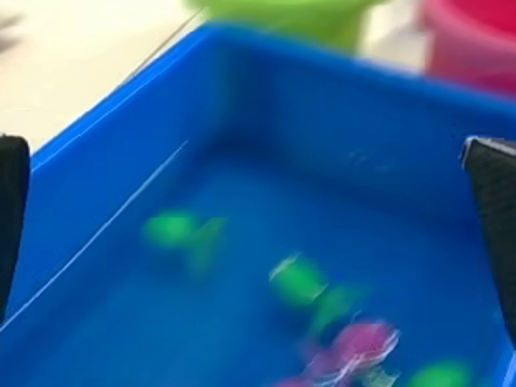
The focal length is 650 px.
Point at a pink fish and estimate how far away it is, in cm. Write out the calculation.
Location: (362, 347)
Opposite edges: (338, 336), (368, 373)
Apparent size = √((368 − 338)² + (373 − 336)²) = 48 px
Real size ≈ 1.8 cm
Distance = focal length × real size / apparent size = 650 × 1.8 / 48 = 24.4 cm
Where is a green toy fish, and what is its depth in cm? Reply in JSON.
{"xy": [299, 281], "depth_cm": 27.9}
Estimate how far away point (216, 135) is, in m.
0.344
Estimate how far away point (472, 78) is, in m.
0.320
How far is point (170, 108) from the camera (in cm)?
31.3
